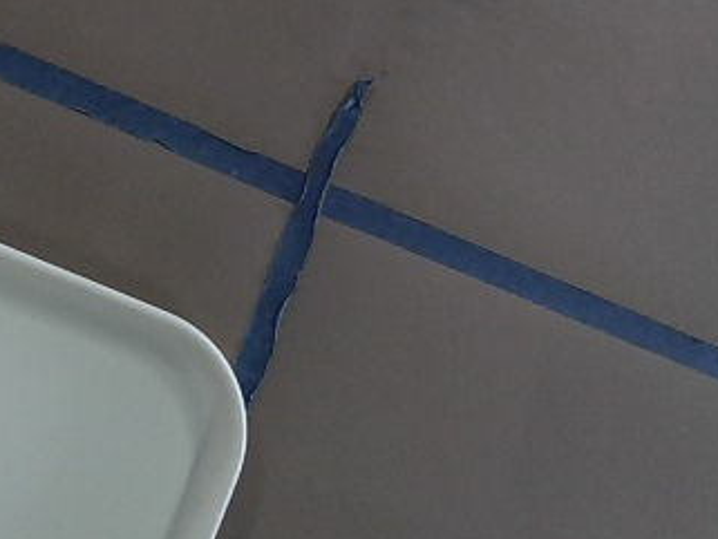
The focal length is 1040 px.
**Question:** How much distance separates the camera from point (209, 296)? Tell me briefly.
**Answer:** Judging by eye, point (209, 296) is 11.6 inches from the camera.

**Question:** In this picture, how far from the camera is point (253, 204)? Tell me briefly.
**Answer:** The distance between the lens and point (253, 204) is 11.9 inches.

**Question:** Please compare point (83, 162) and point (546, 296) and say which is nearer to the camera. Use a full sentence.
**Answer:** Comparing how far point (83, 162) and point (546, 296) are from the camera, the nearer is point (83, 162).

